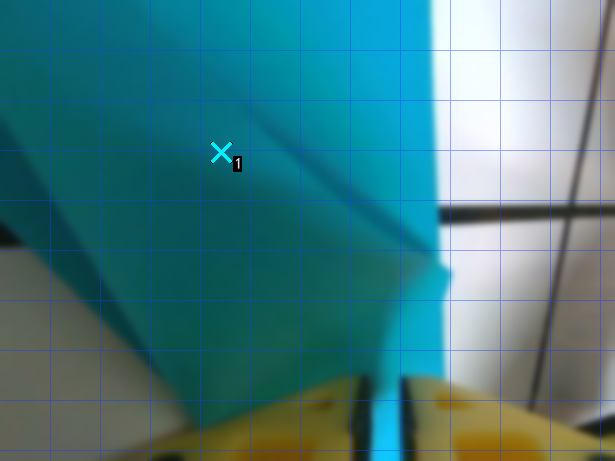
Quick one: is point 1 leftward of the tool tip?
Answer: yes
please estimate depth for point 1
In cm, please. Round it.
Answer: 7 cm
